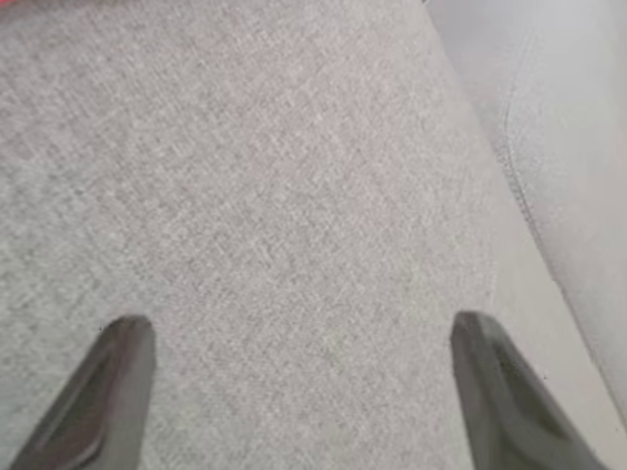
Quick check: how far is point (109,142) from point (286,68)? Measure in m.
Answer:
Looks like 0.077 meters.
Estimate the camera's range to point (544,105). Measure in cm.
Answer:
That's 71.4 centimeters.
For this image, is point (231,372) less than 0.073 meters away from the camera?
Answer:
No.
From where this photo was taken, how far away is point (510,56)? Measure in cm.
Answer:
79.0 centimeters or so.
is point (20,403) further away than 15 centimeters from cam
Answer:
No.
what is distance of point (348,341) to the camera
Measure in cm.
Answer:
19.2 centimeters from the camera.
